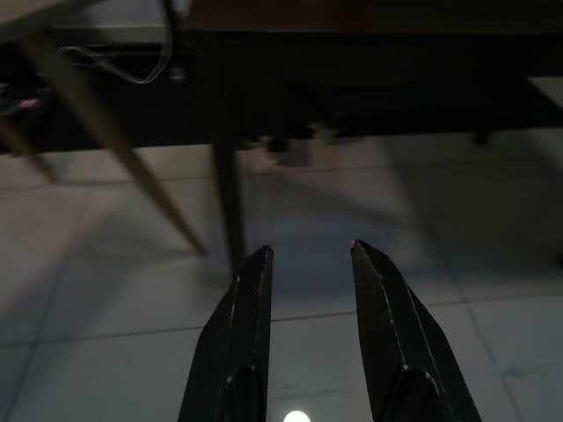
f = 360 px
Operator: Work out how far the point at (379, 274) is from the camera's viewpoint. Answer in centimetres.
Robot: Close to 8.9 cm.
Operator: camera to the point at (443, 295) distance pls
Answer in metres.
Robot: About 0.925 m.
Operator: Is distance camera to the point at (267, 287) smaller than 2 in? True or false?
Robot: False
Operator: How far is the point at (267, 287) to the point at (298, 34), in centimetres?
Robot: Best guess: 41.4 cm.
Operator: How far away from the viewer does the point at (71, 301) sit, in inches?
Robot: Estimated at 35.9 in.
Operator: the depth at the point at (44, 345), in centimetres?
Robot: Estimated at 84.9 cm.
